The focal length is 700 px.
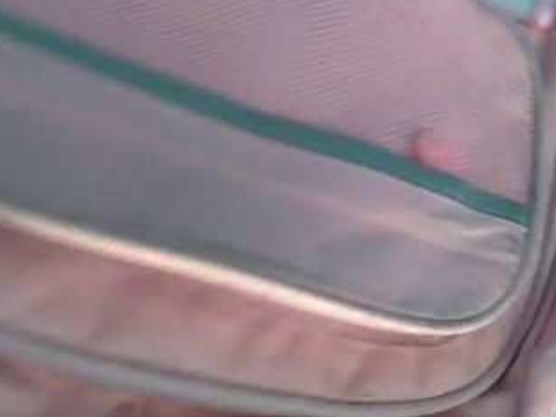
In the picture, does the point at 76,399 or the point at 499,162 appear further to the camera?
the point at 499,162

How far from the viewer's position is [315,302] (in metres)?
0.201

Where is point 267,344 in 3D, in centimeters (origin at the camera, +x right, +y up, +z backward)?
(-0.3, -4.0, -20.6)

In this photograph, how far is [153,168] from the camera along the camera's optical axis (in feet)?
0.639

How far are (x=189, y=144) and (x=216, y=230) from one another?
28 mm

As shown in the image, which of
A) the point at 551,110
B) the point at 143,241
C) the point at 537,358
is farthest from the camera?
the point at 551,110

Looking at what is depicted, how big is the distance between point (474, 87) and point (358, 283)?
9.7 centimetres

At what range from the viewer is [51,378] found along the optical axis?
0.187 meters

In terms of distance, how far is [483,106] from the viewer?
0.261 m

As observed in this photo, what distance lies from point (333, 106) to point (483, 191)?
6.0 cm

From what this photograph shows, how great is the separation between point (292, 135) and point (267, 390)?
79 mm

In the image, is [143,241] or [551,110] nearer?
[143,241]

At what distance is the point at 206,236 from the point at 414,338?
0.252ft

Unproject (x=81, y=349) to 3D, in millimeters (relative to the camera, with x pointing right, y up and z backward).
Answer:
(-54, -39, -187)

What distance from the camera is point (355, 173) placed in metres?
0.226

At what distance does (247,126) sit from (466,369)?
109mm

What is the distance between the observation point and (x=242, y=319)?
0.205 meters

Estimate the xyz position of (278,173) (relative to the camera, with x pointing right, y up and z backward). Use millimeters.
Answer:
(0, 10, -212)

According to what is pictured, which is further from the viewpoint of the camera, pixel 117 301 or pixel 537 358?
pixel 537 358

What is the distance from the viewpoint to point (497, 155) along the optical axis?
25.5 cm

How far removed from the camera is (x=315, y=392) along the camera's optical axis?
0.678 feet

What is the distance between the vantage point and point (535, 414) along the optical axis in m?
0.226

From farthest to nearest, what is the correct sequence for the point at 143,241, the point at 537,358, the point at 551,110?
the point at 551,110, the point at 537,358, the point at 143,241
